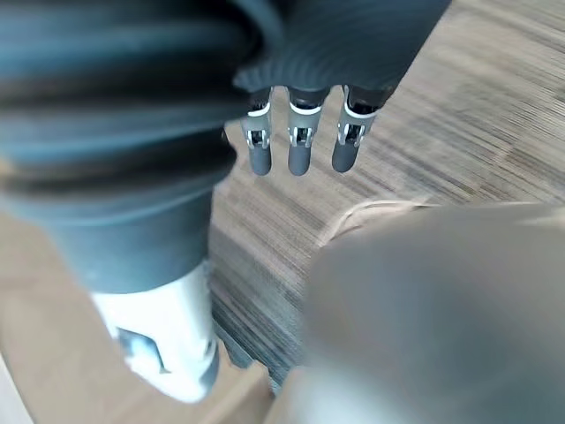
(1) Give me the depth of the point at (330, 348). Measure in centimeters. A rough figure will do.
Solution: Around 15cm.
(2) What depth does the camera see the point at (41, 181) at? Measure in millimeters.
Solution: Roughly 56mm.
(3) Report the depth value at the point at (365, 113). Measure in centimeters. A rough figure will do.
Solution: The point at (365, 113) sits about 12cm away.
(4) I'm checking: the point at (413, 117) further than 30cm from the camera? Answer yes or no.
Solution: yes
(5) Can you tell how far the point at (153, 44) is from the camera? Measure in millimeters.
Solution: It's 47mm away.
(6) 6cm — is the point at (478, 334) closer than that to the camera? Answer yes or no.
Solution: no
